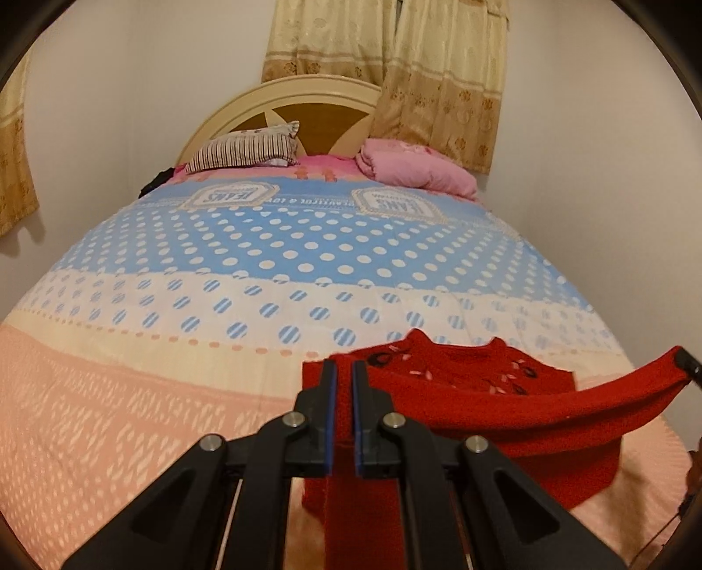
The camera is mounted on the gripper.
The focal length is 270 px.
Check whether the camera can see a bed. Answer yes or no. yes
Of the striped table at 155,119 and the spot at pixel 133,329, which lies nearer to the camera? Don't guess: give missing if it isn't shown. missing
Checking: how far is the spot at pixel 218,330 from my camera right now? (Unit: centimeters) approx. 34.4 cm
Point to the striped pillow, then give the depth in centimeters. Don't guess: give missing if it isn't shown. 246,151, 116.6 cm
